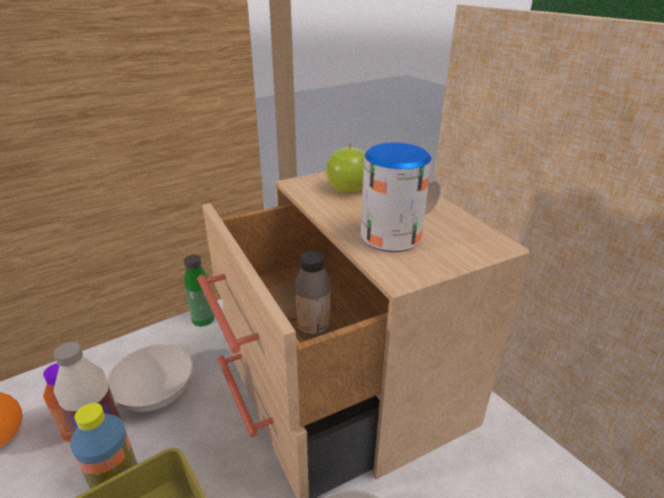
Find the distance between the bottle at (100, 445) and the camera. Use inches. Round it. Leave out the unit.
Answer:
22
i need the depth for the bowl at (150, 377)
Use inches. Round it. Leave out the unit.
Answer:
31
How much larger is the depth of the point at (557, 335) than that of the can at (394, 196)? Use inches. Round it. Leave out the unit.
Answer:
21
